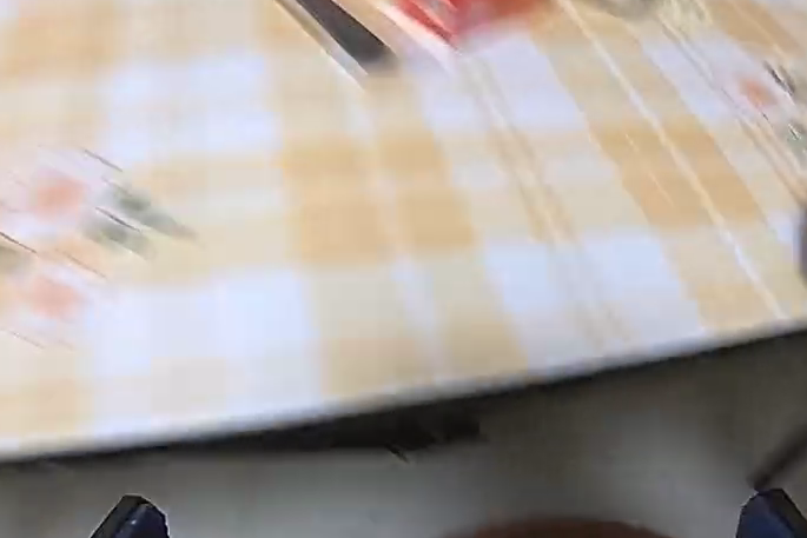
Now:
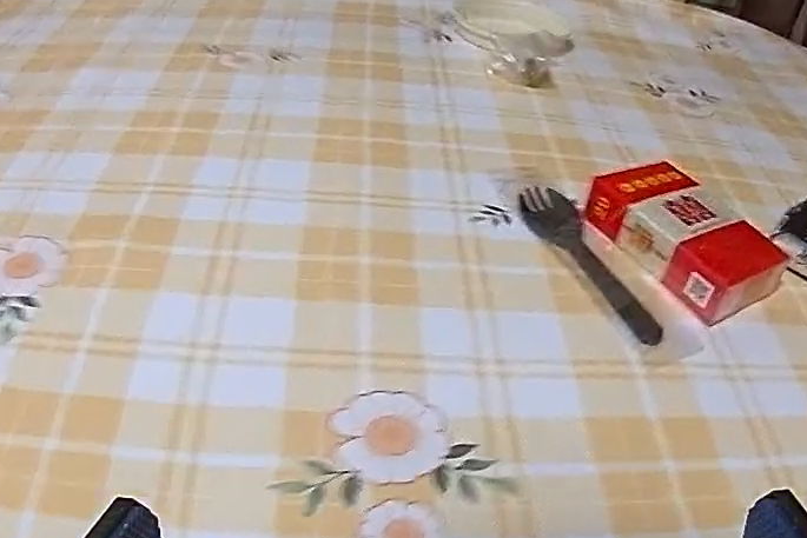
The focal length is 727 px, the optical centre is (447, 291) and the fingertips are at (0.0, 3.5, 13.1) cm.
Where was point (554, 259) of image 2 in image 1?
[275, 3]
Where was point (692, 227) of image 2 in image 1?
out of view
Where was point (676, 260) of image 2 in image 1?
out of view
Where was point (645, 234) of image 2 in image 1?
out of view
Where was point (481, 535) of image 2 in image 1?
[145, 288]
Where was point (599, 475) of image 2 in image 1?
[293, 209]
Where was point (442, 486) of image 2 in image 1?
[114, 246]
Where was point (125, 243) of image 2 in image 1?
out of view
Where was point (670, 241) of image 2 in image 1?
out of view
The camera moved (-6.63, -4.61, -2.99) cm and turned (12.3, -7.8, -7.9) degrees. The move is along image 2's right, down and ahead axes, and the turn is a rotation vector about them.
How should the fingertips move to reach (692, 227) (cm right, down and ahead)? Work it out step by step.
In image 1: out of view, so can't triangulate
Depth by eye ≈ 31.8 cm
Right of the camera ≈ 11.2 cm
Down from the camera ≈ -2.9 cm
From the fingertips = (right, down, depth) − fingertips = (11.2, -2.9, 31.8) − (0.0, 3.5, 13.1) = (11.2, -6.4, 18.7) cm
Would the fingertips close on that exact spot? no
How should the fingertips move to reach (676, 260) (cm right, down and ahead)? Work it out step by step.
In image 1: out of view, so can't triangulate
Depth by eye ≈ 31.0 cm
Right of the camera ≈ 10.1 cm
Down from the camera ≈ -1.4 cm
From the fingertips = (right, down, depth) − fingertips = (10.1, -1.4, 31.0) − (0.0, 3.5, 13.1) = (10.1, -4.9, 17.9) cm
Would the fingertips close on that exact spot? no
